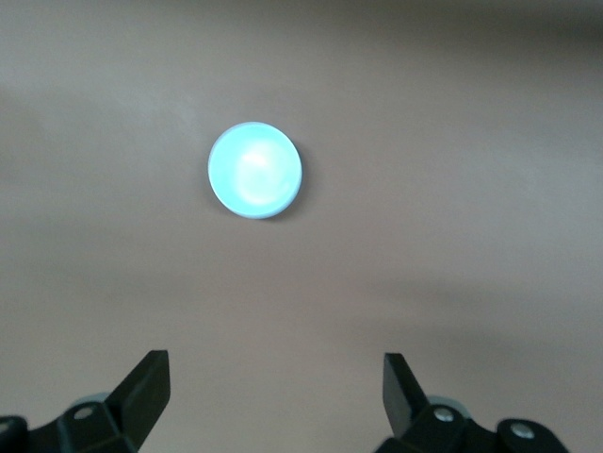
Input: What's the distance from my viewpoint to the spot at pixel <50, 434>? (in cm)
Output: 10
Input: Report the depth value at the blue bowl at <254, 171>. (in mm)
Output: 499
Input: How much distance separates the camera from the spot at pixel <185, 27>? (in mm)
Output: 499
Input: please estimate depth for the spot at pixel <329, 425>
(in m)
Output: 0.54
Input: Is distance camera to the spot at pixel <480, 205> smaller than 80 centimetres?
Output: yes
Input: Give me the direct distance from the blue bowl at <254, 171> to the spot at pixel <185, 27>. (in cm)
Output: 22
